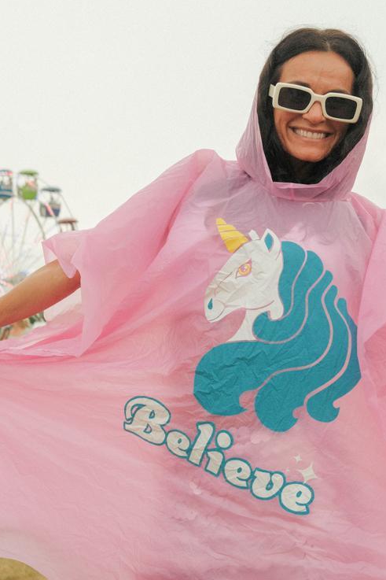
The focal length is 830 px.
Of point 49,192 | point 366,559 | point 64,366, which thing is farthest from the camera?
point 49,192

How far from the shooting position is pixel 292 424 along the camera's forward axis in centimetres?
175

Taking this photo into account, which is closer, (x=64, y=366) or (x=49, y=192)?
(x=64, y=366)

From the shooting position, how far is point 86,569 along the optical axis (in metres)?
1.83

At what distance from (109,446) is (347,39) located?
1.11m

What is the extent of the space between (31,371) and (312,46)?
1056 mm

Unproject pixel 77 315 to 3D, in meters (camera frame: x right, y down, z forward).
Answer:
(-0.30, 0.06, 2.14)

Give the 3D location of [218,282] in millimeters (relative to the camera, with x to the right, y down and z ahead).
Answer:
(56, -18, 1845)

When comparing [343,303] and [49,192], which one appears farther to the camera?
[49,192]

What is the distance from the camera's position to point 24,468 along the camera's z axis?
80.0 inches

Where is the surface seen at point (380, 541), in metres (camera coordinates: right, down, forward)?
(0.40, 0.54, 1.75)

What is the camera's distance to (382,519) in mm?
1774

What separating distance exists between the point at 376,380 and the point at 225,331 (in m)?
0.36

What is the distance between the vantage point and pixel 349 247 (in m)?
1.89

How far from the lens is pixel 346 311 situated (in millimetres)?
1830

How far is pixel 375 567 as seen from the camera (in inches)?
68.4

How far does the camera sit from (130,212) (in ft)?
6.27

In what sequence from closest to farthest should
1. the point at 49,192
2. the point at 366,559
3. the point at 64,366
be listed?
the point at 366,559 < the point at 64,366 < the point at 49,192

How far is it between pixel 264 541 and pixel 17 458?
2.20 ft

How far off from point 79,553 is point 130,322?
1.75ft

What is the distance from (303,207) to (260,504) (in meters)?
0.68

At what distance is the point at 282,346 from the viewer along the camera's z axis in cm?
178

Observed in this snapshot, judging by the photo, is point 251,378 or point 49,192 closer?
point 251,378
